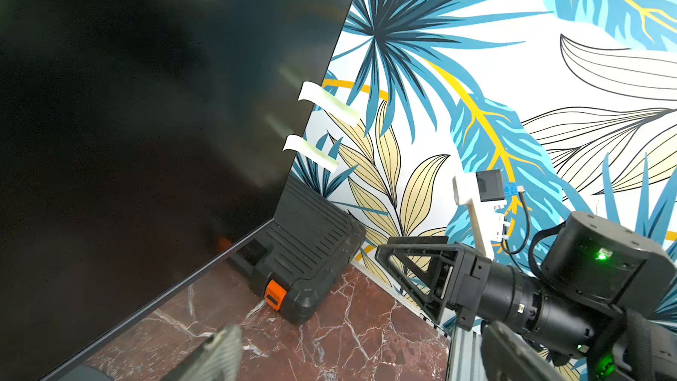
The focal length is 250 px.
- Euclidean distance to the pale sticky note seen at <295, 144> from fingertips: 25 cm
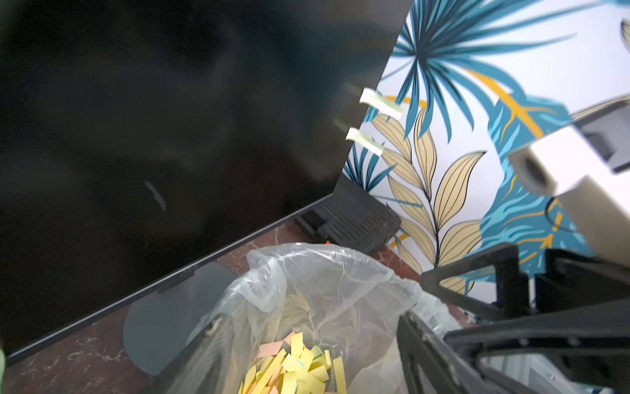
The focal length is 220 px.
- Euclidean distance to the pale sticky note seen at <370, 97> from fingertips: 33 cm
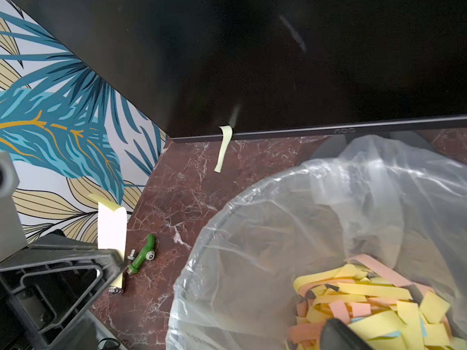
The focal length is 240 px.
- Euclidean distance to the pale yellow sticky note seen at <359, 289> from fingertips: 30 cm
